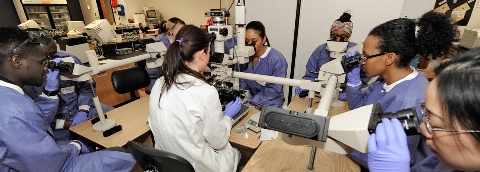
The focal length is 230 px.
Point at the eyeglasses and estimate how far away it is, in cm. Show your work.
Location: (371, 56)
Edge pixels: (360, 57), (389, 52)
Size in the image = sqrt((389 - 360)^2 + (57 - 52)^2) = 29 px
Real size ≈ 14.2 cm
Distance from the camera = focal length * real size / size in the image = 230 * 14.2 / 29 = 112.6 cm
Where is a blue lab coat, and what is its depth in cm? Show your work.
Location: (393, 103)
Edge pixels: (380, 77), (416, 164)
Size in the image = sqrt((416 - 380)^2 + (164 - 77)^2) = 94 px
Real size ≈ 41.4 cm
Distance from the camera = focal length * real size / size in the image = 230 * 41.4 / 94 = 101.3 cm
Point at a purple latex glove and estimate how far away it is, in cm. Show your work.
Location: (353, 71)
Edge pixels: (354, 84), (355, 50)
Size in the image = sqrt((355 - 354)^2 + (84 - 50)^2) = 34 px
Real size ≈ 18.7 cm
Distance from the camera = focal length * real size / size in the image = 230 * 18.7 / 34 = 126.5 cm
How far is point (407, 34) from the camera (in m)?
0.983
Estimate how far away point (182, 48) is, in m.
1.038
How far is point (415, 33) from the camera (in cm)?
95.8
